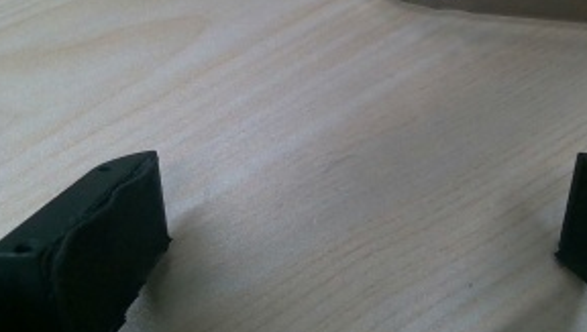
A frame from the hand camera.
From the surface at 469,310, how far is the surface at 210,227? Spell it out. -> six centimetres
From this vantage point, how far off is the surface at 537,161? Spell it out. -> eleven centimetres
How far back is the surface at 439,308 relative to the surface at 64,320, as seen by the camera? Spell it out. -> three centimetres
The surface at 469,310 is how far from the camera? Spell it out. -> ten centimetres
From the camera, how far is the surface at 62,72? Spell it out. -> thirteen centimetres
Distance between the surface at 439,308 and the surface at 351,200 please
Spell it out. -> three centimetres
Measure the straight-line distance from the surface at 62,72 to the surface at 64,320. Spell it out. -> nine centimetres
